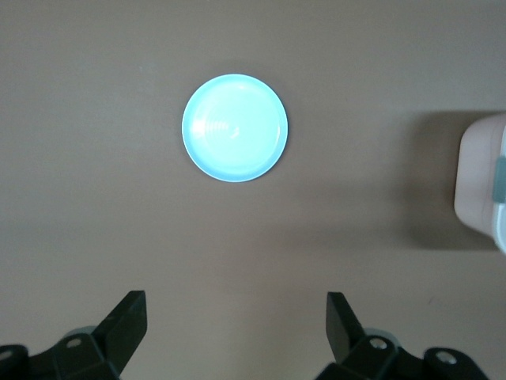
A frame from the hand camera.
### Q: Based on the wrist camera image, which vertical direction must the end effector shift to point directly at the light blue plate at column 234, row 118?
up

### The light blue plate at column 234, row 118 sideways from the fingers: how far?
left by 0.028 m

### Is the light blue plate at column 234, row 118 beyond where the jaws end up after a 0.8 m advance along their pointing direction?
no

